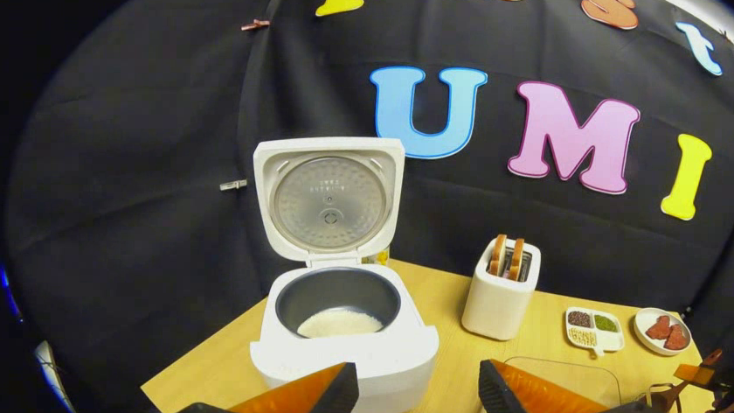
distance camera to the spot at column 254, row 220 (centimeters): 100.3
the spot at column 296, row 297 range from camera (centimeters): 46.4
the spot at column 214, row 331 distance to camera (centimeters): 88.5
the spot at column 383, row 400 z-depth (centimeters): 26.0
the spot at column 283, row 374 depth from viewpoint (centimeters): 23.5
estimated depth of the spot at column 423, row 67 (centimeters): 69.2
